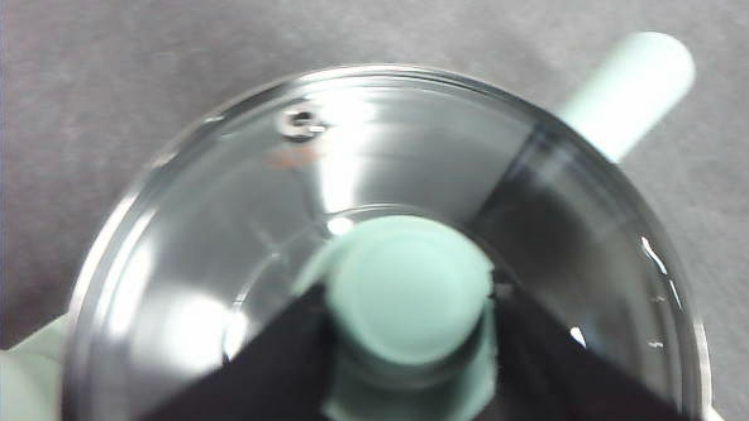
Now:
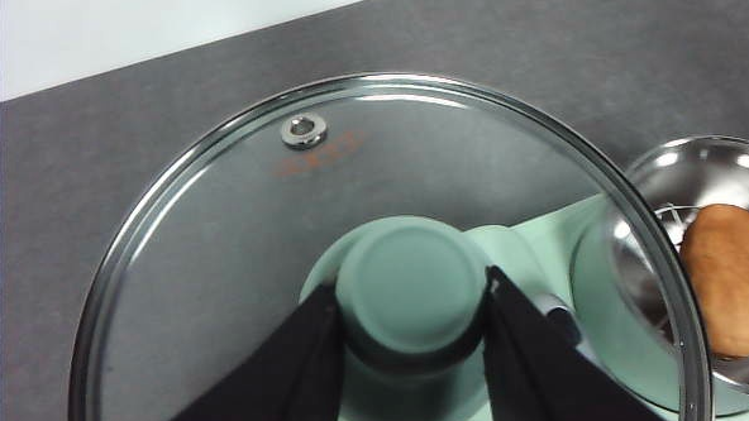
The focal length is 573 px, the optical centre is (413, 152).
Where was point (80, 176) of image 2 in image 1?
out of view
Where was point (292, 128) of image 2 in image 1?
moved
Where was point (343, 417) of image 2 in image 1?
moved
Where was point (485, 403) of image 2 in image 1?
moved
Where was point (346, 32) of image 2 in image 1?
out of view
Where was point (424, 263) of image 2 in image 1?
moved
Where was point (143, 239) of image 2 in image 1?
moved
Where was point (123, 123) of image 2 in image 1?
out of view
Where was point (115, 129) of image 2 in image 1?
out of view
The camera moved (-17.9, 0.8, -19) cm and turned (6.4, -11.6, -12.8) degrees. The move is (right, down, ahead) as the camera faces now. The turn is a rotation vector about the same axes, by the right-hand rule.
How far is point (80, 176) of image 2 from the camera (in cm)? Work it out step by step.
In image 1: out of view, so can't triangulate
Depth ≈ 50.9 cm
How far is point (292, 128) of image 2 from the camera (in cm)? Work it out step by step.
In image 1: it moved, so can't triangulate
Depth ≈ 17.0 cm
